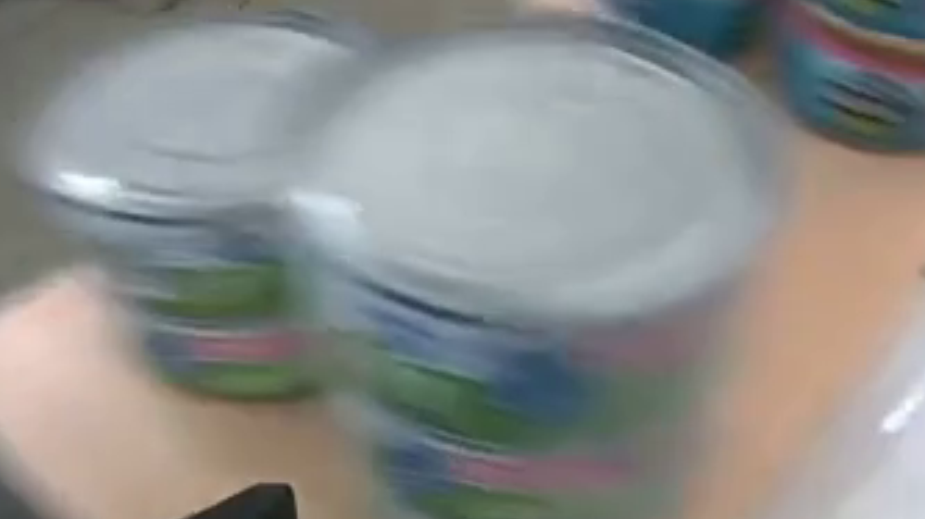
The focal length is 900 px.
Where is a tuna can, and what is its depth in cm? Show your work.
Location: (540, 192)
Opposite edges: (297, 219), (713, 366)
Span in pixels = √((713 - 297)² + (366 - 219)²) = 441 px
Actual span ≈ 7.2 cm
Depth = focal length · actual span / span in pixels = 900 · 7.2 / 441 = 14.7 cm
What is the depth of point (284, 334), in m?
0.216
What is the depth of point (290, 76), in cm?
21.9
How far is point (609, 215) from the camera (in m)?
0.141
